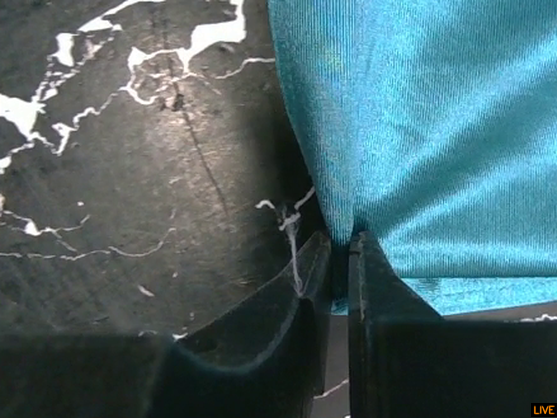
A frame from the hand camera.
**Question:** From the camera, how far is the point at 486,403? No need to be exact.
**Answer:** ~3 centimeters

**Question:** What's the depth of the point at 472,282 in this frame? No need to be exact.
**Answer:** ~15 centimeters

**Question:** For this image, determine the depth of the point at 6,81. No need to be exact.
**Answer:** ~15 centimeters

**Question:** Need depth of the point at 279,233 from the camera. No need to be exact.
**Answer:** ~15 centimeters

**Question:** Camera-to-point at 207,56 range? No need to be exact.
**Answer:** ~14 centimeters

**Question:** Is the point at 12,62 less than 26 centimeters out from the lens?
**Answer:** yes

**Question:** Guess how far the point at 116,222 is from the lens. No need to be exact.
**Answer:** ~16 centimeters

